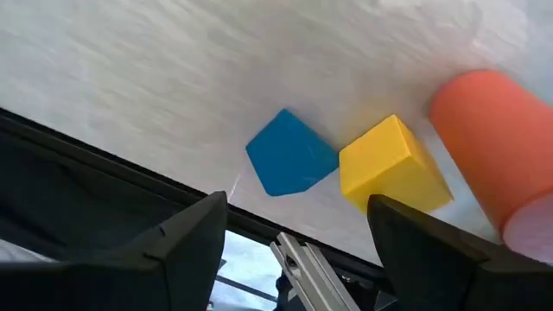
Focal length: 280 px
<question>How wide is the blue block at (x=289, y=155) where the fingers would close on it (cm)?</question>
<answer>3.4 cm</answer>
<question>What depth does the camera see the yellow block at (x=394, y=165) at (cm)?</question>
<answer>9.1 cm</answer>
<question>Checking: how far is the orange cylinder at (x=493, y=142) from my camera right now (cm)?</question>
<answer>7.8 cm</answer>
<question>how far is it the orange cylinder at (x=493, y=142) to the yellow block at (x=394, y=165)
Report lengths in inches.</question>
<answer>1.1 in</answer>
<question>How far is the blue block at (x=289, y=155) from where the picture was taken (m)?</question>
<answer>0.119 m</answer>
